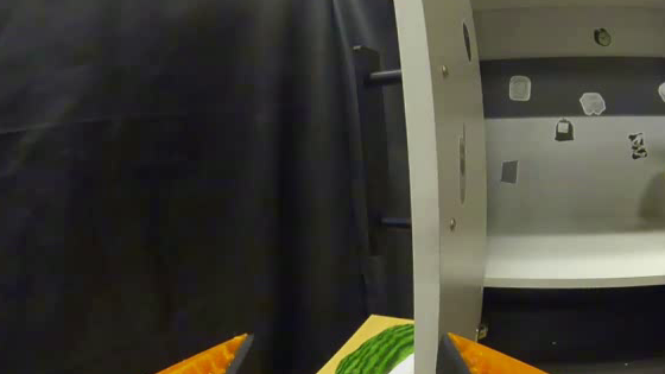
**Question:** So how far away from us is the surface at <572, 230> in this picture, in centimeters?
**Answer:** That's 52.8 cm.

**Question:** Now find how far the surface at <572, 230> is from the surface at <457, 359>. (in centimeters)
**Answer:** That's roughly 53.5 cm.

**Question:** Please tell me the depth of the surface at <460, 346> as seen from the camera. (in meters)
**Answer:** Roughly 0.129 m.

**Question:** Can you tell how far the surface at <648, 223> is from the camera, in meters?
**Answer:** 0.473 m.

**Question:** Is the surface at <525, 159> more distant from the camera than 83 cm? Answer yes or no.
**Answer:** no

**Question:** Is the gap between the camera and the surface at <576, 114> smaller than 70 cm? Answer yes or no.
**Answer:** yes

